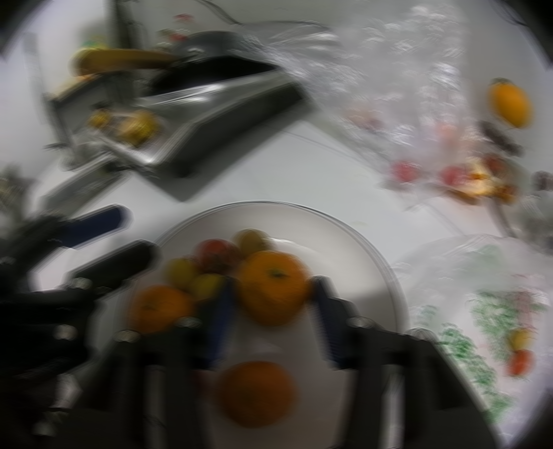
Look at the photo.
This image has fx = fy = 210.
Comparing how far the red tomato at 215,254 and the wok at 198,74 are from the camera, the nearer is the red tomato.
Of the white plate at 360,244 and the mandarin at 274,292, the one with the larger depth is the white plate.
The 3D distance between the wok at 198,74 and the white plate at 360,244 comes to 13 inches.
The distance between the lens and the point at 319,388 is 4 inches.
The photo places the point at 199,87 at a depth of 9 inches.
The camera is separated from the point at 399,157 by 8 inches.
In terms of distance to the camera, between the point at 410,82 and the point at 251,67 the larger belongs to the point at 251,67.
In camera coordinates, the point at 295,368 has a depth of 4 inches.
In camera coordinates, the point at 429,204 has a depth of 8 inches.
